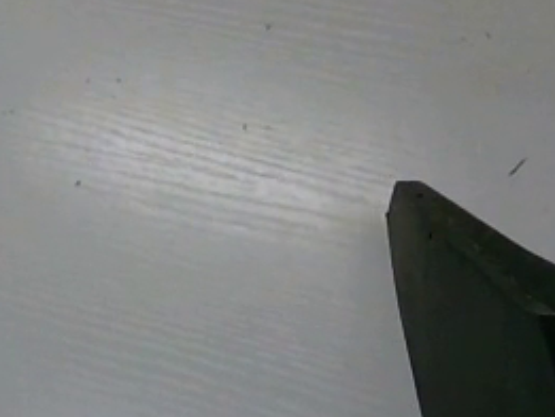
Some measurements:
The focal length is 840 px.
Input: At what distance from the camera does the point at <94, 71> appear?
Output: 33.8 centimeters.
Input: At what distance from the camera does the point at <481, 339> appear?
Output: 10.3 centimeters.
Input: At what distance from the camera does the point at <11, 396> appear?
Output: 34.7 centimeters.
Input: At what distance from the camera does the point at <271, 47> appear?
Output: 31.5 centimeters.
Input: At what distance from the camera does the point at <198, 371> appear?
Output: 32.3 centimeters.
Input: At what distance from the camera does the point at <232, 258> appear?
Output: 31.9 centimeters.
